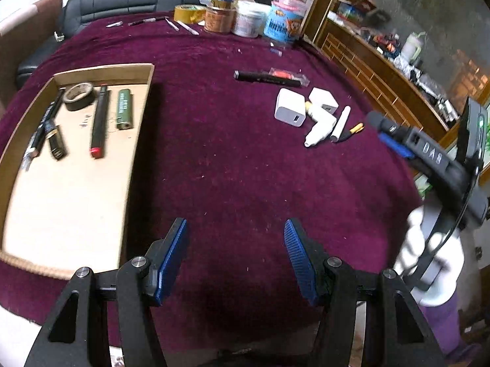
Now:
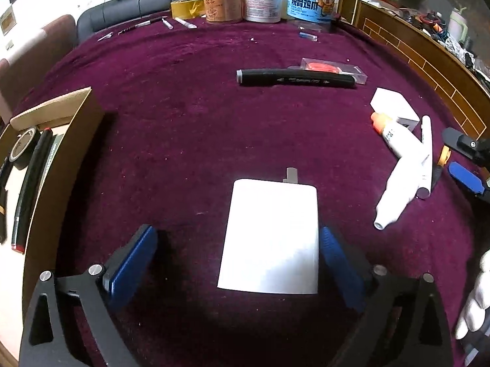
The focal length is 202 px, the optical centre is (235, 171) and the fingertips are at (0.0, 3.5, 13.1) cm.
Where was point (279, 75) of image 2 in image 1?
[258, 76]
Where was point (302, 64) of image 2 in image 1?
[270, 71]
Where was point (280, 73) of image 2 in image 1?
[258, 75]
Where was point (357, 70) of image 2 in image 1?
[304, 77]
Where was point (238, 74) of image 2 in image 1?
[235, 73]
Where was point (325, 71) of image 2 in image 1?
[283, 77]
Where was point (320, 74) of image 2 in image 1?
[281, 78]
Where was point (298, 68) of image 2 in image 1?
[268, 73]
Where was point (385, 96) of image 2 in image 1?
[318, 92]
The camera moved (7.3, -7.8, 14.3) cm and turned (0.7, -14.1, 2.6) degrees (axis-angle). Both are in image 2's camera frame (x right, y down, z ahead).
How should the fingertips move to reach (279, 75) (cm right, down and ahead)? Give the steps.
In image 1: (258, 76)
Lens distortion: too large to triangulate
Depth by eye: about 18.9 cm
Right of the camera: about 4.6 cm
Down from the camera: about -9.9 cm
Offset = (right, down, depth) - fingertips = (4.6, -9.9, 18.9) - (0.0, 3.5, 13.1) = (4.6, -13.4, 5.8) cm
Is that point where the fingertips would close? no
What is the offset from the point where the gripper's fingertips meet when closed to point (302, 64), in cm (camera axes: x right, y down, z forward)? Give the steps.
In image 1: (270, 71)
Lens distortion: too large to triangulate
Depth by eye: about 21.4 cm
Right of the camera: about 8.3 cm
Down from the camera: about -13.3 cm
Offset = (right, down, depth) - fingertips = (8.3, -13.3, 21.4) - (0.0, 3.5, 13.1) = (8.3, -16.8, 8.3) cm
Is that point where the fingertips would close? no
